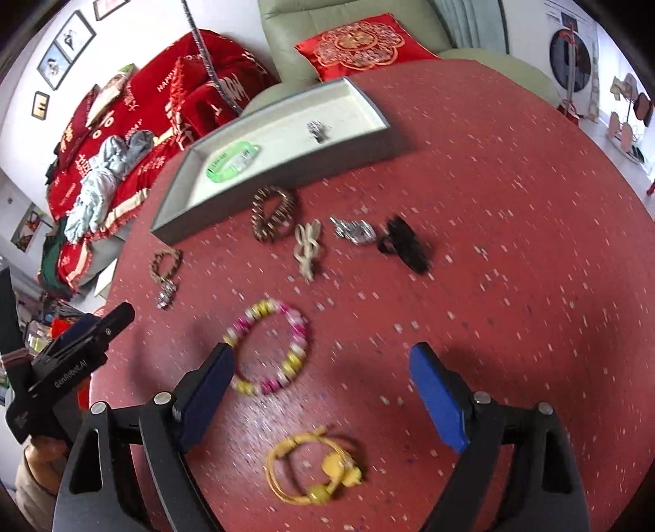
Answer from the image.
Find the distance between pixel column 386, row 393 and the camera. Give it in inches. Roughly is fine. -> 5 inches
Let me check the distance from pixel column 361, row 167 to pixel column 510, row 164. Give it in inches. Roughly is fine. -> 6 inches
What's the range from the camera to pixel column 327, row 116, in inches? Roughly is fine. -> 12 inches
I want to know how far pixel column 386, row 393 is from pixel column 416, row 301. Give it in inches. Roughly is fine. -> 2 inches
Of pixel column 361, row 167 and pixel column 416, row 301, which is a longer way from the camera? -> pixel column 361, row 167
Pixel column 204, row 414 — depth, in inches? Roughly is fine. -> 3 inches
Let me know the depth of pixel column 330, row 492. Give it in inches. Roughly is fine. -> 4 inches
